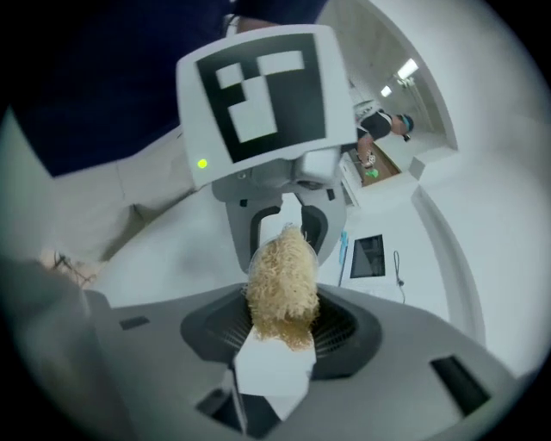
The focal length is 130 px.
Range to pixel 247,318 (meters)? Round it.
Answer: about 0.07 meters
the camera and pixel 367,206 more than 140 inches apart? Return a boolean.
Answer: false
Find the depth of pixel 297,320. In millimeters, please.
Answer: about 61 millimeters
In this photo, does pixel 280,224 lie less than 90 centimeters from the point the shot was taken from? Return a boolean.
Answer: true
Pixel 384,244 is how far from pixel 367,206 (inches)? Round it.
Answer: about 44 inches
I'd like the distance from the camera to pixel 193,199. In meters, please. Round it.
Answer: about 0.25 meters
